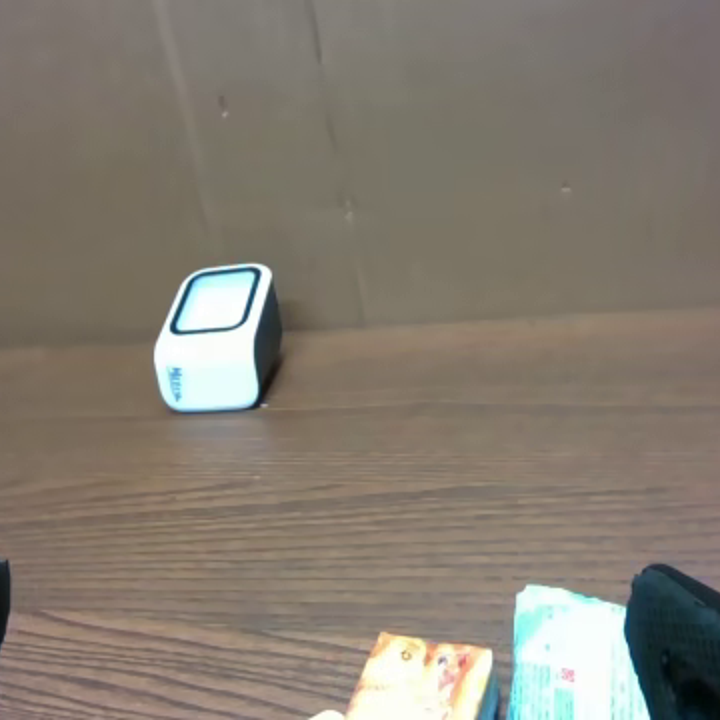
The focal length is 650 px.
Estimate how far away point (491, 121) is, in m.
0.54
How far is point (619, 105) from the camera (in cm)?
51.2
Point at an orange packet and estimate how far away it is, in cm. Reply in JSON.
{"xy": [427, 681], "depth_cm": 25.7}
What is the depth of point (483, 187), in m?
0.57
